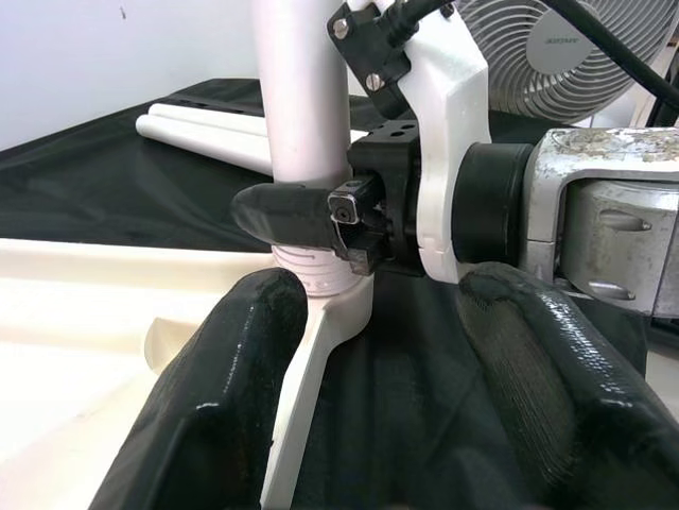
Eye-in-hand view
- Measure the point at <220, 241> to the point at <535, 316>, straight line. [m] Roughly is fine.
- 0.25m
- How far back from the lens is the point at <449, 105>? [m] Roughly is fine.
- 0.13m
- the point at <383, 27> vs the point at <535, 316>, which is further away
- the point at <383, 27>
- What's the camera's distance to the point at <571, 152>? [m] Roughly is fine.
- 0.12m
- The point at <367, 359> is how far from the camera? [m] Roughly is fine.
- 0.22m
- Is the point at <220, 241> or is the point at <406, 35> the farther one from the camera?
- the point at <220, 241>
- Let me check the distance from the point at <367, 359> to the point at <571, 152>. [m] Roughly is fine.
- 0.14m
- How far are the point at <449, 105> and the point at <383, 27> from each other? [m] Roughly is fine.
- 0.03m
